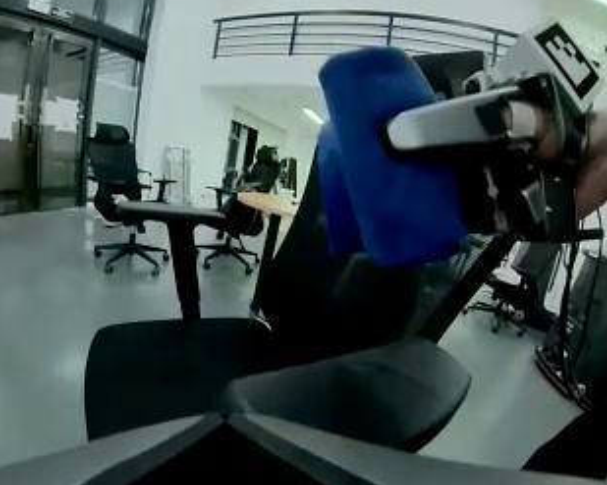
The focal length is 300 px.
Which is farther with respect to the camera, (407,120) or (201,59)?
(201,59)

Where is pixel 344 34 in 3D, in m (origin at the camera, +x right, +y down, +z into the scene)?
(0.778, -3.208, 4.304)

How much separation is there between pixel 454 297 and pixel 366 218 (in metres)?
0.34

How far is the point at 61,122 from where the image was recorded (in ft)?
9.72

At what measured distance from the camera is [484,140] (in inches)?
7.08

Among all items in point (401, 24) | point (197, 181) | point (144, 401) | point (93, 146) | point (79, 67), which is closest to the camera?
point (144, 401)

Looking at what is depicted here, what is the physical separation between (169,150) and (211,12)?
274.3 cm

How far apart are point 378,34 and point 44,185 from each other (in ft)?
17.18

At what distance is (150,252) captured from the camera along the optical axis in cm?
244.6

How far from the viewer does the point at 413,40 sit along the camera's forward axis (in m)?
4.05

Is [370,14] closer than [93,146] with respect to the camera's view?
No

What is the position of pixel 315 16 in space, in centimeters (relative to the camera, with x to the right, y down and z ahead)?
(37.1, -363.0, 435.7)

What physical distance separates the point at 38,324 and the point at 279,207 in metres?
1.52

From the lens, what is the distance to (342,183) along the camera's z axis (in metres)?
0.23

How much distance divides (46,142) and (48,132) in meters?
0.13

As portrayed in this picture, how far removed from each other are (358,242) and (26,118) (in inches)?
168.02

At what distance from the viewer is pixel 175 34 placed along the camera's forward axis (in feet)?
13.28

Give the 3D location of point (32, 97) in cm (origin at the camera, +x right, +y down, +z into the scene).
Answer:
(-311.2, -192.6, 248.3)

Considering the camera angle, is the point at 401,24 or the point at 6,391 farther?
the point at 401,24

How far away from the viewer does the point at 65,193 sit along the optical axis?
326.5cm

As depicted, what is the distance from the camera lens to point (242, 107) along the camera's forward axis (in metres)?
6.27

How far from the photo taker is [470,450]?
130.2 cm

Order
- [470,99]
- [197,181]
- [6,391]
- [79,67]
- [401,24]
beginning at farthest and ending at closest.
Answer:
[197,181], [401,24], [79,67], [6,391], [470,99]
